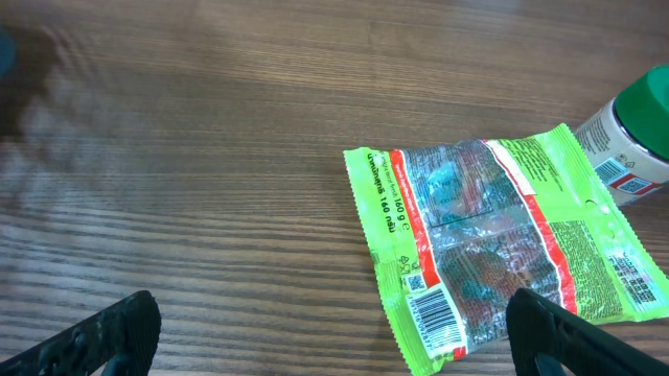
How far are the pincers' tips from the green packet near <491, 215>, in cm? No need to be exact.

15 centimeters

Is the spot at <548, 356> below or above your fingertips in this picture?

below

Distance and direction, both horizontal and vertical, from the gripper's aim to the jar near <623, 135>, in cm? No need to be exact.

19 centimeters right, then 1 centimeter up

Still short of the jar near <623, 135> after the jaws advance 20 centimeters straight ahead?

no

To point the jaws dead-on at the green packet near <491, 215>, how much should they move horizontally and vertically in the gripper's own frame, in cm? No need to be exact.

10 centimeters right, 4 centimeters down

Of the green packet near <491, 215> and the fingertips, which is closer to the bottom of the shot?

the fingertips

